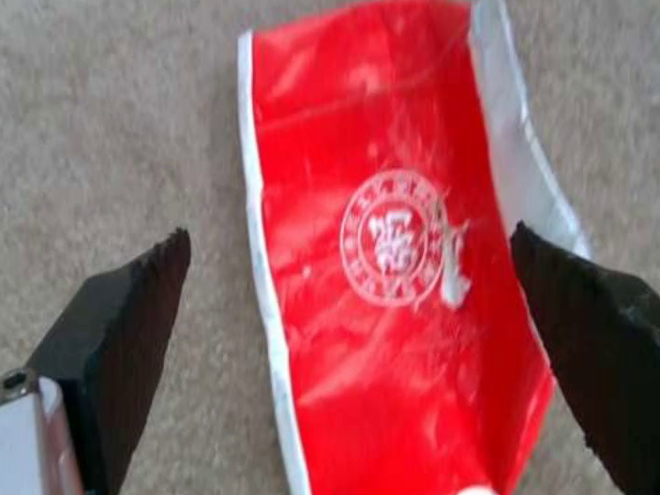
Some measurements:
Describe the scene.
A red wrapper with white or silvery edges lies on a speckled grey-beige surface, with a round white emblem printed on it. Dark gripper fingers reach in from the left and right sides, and a pale metallic part shows at the lower left.
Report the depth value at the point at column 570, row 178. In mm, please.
204 millimeters
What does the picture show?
Two dark gripper fingers are positioned on either side of a crinkled red wrapper lying on a rough, greyish surface.
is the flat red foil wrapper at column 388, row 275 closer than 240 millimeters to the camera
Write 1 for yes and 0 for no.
1
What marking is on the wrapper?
A round white emblem with characters
